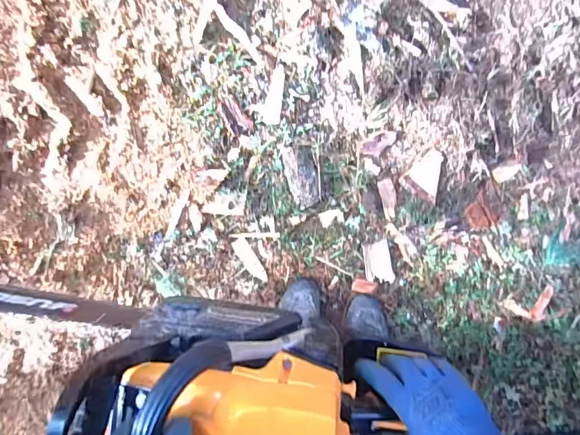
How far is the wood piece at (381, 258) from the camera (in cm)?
107.8
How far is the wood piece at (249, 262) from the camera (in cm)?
101.9
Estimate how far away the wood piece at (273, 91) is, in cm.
99.0
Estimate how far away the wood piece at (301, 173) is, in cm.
102.0
